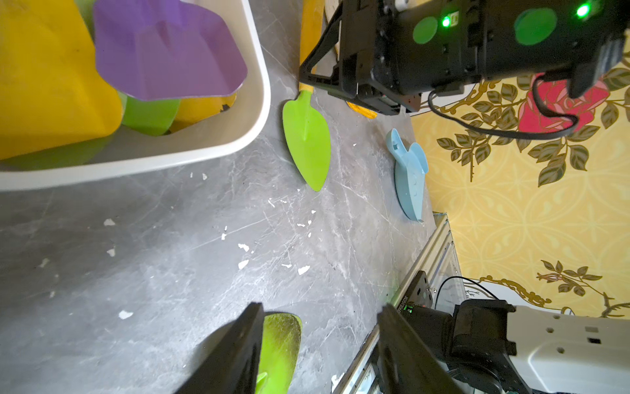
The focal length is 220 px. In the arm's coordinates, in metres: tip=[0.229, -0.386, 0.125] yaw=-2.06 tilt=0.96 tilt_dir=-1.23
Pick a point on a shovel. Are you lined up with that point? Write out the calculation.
Shovel: at (307, 134)
Spot straight below the gripper: (216, 277)
Offset right in the picture ≈ 0.094 m
Offset up in the picture ≈ 0.142 m
Picture right, in the arm's axes = (cos(yaw), sin(yaw)) = (cos(-2.06), sin(-2.06)) = (-0.470, -0.883)
Picture up, in the arm's axes = (-sin(yaw), cos(yaw)) = (0.883, -0.470)
Move = offset right × picture right + offset up × picture up = 0.094 × (-0.470, -0.883) + 0.142 × (0.883, -0.470) = (0.081, -0.150) m
Target = tip + move = (0.229, -0.386) + (0.081, -0.150) = (0.310, -0.536) m
Distance to move = √(0.081² + (-0.150)²) = 0.170 m
Lined up (within 0.02 m)? 0.170 ≥ 0.02, so no
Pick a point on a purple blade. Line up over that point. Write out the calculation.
Purple blade: at (167, 50)
Spot straight below the gripper: (216, 277)
Offset right in the picture ≈ -0.054 m
Offset up in the picture ≈ 0.136 m
Picture right, in the arm's axes = (cos(yaw), sin(yaw)) = (cos(-2.06), sin(-2.06)) = (-0.470, -0.883)
Picture up, in the arm's axes = (-sin(yaw), cos(yaw)) = (0.883, -0.470)
Move = offset right × picture right + offset up × picture up = -0.054 × (-0.470, -0.883) + 0.136 × (0.883, -0.470) = (0.145, -0.016) m
Target = tip + move = (0.229, -0.386) + (0.145, -0.016) = (0.374, -0.402) m
Distance to move = √(0.145² + (-0.016)²) = 0.146 m
Lined up to begin with (within 0.02 m)? 0.146 ≥ 0.02, so no
